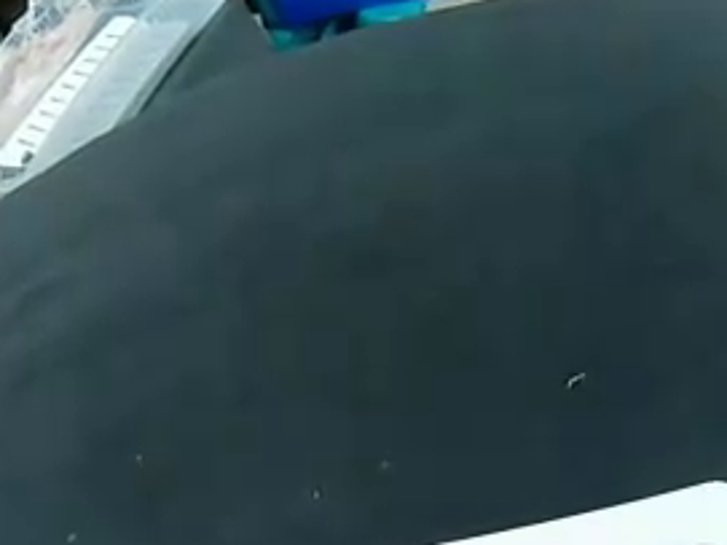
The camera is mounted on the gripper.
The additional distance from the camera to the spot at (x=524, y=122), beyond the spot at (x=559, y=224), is 2.8 centimetres.
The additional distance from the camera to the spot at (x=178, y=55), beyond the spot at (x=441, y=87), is 33.5 centimetres.
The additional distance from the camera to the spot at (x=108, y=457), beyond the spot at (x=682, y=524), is 6.1 centimetres.
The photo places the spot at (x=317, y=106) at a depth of 23.2 centimetres.
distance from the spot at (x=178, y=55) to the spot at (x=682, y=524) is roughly 59.8 centimetres
